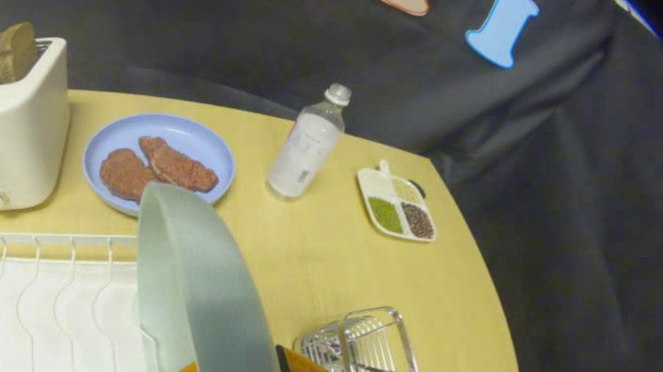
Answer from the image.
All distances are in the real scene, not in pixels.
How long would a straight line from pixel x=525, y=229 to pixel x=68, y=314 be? 120.7 centimeters
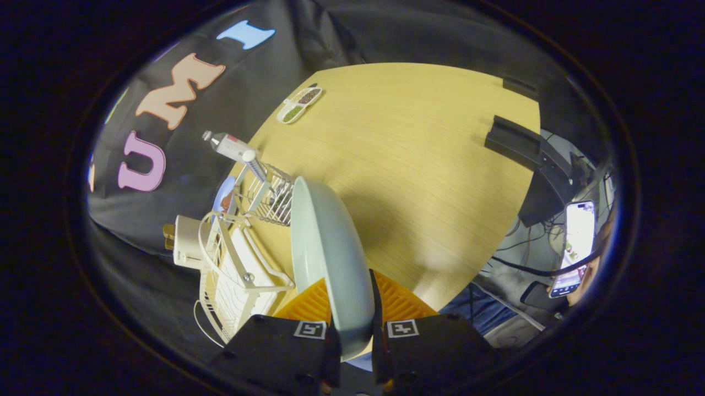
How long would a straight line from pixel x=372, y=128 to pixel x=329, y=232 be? 27.1 centimeters
